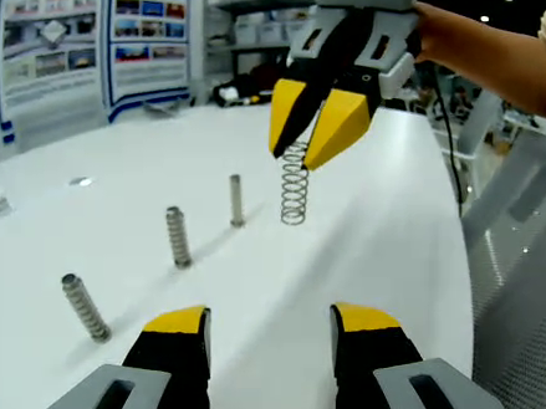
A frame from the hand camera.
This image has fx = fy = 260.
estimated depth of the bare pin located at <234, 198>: 27.7 centimetres
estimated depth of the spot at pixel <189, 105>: 150.7 centimetres
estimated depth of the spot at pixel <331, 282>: 21.4 centimetres
